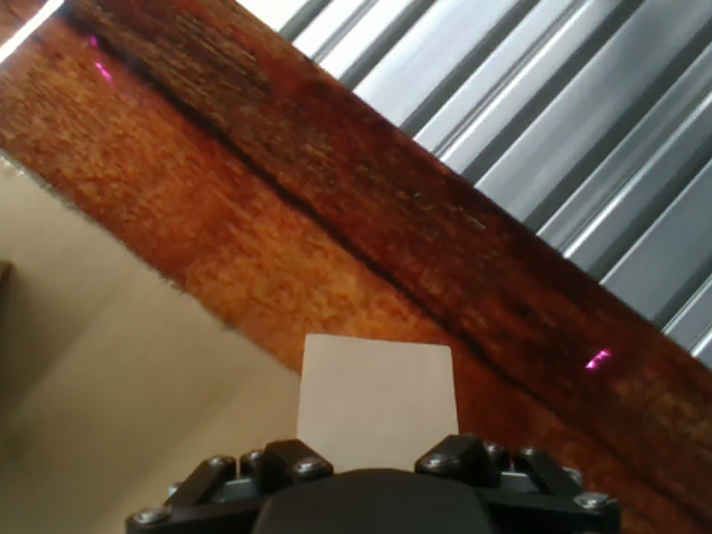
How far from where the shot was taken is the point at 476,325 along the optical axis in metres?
0.333

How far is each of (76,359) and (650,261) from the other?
11.34 inches

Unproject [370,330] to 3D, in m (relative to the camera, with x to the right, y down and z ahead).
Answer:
(0.007, 0.032, 0.335)

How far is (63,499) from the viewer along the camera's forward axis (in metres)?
0.329

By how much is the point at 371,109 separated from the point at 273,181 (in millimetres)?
62

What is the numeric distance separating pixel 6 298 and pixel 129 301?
2.33 inches

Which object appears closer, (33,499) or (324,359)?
(324,359)

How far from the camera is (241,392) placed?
1.085 ft

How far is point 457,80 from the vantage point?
343mm

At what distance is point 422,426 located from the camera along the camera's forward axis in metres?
0.215

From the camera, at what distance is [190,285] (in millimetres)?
339

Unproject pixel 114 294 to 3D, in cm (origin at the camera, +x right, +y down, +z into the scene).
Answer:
(-11.8, 1.3, 33.6)

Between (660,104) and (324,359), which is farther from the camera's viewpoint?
(660,104)

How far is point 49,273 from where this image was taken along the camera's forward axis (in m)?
0.337

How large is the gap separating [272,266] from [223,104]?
8.7 centimetres

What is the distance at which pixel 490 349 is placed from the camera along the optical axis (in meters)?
0.332

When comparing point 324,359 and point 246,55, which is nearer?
point 324,359

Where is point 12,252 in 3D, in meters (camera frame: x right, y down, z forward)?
(-0.168, -0.007, 0.338)

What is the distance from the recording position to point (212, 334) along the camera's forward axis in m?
0.334

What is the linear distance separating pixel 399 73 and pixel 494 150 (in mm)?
63

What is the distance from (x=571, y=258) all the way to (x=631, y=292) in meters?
0.034
